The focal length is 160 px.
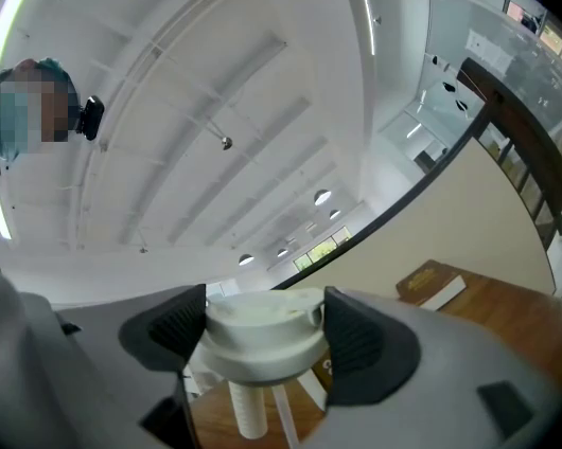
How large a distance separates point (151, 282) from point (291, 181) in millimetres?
4886

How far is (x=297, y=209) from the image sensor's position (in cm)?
613.3

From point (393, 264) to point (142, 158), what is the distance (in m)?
3.295

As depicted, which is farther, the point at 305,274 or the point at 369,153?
the point at 369,153

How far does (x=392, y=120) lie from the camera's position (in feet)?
9.042

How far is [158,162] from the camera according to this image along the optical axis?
220.3 centimetres

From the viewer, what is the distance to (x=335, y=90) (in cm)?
195.0

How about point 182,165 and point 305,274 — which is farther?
point 182,165

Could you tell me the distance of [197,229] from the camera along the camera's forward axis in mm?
4363

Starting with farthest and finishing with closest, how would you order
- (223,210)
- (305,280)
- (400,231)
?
(223,210) > (305,280) > (400,231)

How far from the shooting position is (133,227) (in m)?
2.858

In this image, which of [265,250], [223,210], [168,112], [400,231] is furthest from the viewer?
[265,250]

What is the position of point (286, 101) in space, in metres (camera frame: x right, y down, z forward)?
(0.160, -2.427, 2.639)

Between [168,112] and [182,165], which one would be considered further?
[182,165]

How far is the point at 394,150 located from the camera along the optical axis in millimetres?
2699

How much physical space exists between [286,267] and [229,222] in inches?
134.51

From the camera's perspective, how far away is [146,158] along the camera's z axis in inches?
79.13

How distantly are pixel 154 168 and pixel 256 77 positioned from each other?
7.809ft

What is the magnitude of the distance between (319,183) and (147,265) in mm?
5913

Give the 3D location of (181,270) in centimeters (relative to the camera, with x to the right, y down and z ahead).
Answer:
(-293.6, 144.2, 423.0)

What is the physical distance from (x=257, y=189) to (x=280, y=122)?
197.6 cm

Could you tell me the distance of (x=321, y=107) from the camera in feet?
9.093

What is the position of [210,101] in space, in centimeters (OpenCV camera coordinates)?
(-105.5, -188.7, 189.0)
